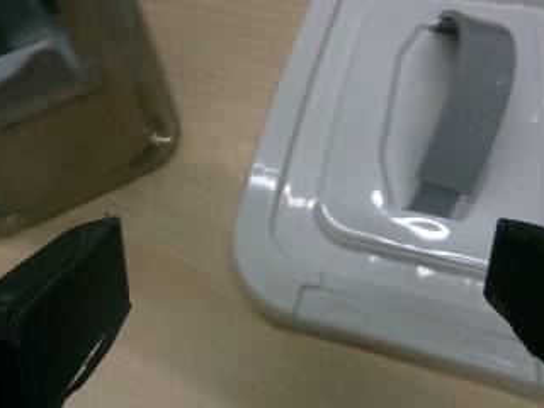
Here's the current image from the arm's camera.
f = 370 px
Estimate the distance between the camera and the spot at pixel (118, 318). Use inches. The depth is 3.1 in.
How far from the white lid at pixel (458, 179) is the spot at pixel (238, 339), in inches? 4.6 in or so.
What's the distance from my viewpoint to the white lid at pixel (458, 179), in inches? I'd estimate 6.2 in.
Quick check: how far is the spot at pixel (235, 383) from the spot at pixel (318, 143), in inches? Somewhere around 4.7 in.
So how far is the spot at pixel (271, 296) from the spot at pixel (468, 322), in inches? About 3.1 in, straight-line.
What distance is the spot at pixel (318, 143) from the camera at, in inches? Depth: 7.5 in.
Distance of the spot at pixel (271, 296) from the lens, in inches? About 6.1 in from the camera.
